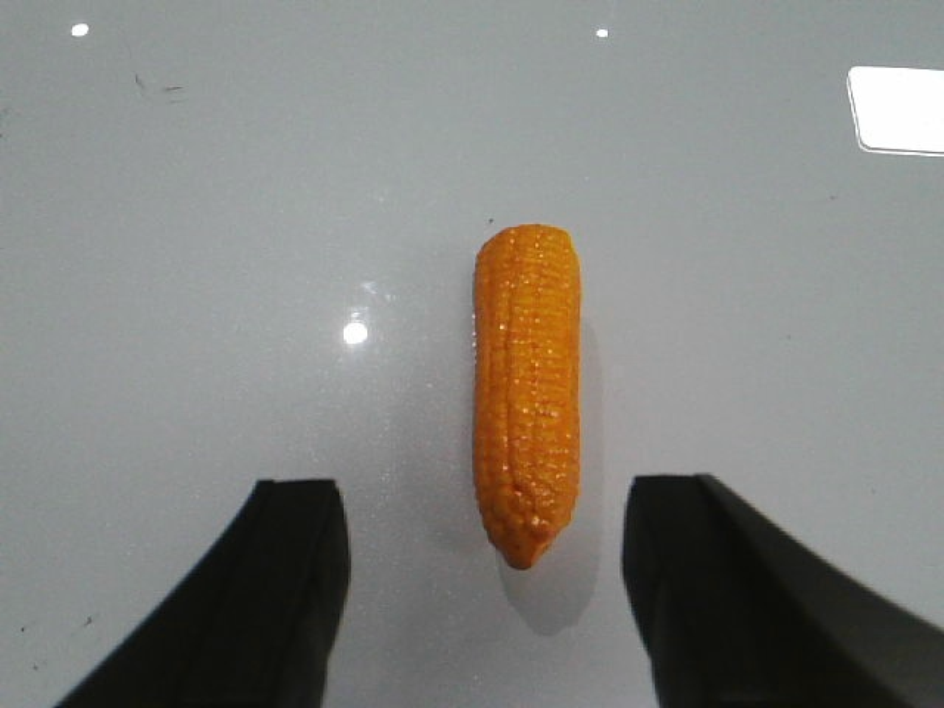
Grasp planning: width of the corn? 37 mm
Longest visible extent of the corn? 132 mm
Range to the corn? 280 mm
